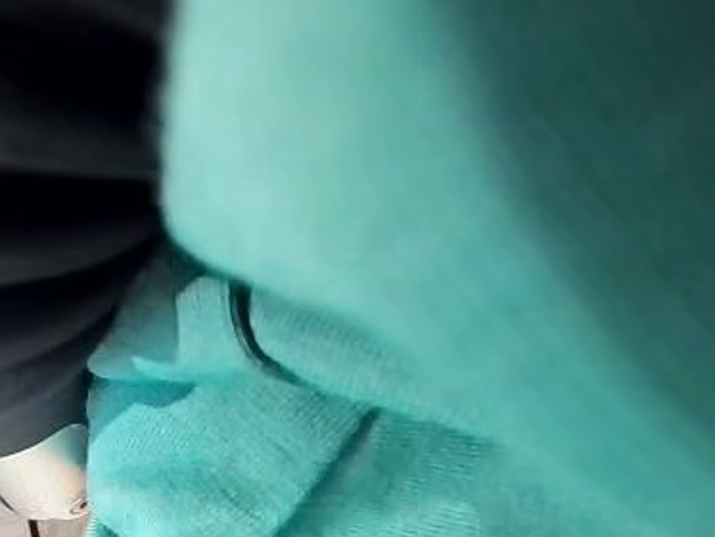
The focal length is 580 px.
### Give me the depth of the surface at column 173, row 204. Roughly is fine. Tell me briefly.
The surface at column 173, row 204 lies at roughly 7 cm from the camera.

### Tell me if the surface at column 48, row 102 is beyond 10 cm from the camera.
No.

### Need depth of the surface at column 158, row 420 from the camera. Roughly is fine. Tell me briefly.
The distance from the camera to the surface at column 158, row 420 is 8 cm.

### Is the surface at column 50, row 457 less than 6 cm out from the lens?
No.

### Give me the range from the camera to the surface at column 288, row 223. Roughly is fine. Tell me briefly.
The surface at column 288, row 223 is at a depth of 6 cm.

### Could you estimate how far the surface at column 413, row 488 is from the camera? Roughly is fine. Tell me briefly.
The depth of the surface at column 413, row 488 is 7 cm.

